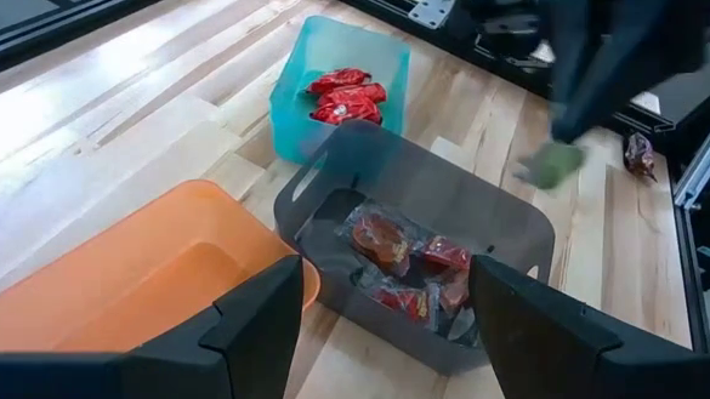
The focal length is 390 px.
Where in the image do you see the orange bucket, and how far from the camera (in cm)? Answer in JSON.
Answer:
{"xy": [147, 277], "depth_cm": 30.0}

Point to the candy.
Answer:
(557, 165)

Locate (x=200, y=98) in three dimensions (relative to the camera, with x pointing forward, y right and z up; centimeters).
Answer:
(43.1, -16.9, 11.0)

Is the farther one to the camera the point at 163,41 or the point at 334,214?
the point at 163,41

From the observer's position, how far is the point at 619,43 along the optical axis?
186mm

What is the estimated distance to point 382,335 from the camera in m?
0.30

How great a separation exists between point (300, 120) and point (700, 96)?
1.919ft

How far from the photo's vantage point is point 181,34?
492 mm

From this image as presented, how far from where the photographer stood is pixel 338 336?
30.7cm

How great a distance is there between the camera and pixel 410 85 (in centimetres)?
54.1

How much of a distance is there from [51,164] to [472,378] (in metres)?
0.40

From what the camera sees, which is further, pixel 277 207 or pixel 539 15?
pixel 277 207

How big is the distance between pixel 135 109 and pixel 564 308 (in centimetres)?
43.4

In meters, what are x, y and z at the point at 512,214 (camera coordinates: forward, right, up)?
(0.324, 0.130, -0.012)

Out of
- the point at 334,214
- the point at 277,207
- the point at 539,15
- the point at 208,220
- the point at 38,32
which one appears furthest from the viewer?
the point at 38,32

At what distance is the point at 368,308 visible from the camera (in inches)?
11.36

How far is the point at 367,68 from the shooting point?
0.50m

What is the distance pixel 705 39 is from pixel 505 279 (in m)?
0.18

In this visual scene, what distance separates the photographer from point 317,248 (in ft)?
1.14
